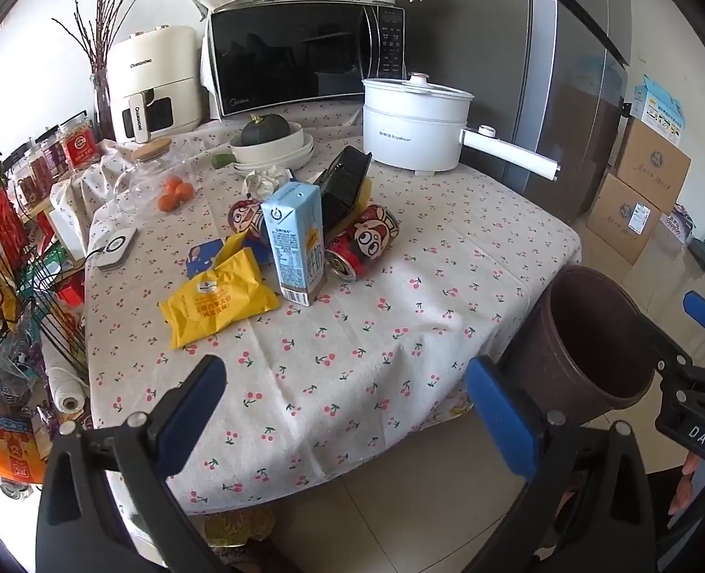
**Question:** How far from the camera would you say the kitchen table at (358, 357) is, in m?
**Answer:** Around 0.264 m.

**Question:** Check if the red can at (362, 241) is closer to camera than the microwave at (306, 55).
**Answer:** Yep.

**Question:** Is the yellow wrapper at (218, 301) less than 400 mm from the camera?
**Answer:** Yep.

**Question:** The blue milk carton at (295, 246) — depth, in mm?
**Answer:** Around 247 mm.

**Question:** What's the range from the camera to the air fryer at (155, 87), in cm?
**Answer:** Around 40.0 cm.

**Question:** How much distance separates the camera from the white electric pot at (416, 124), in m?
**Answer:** Around 0.455 m.

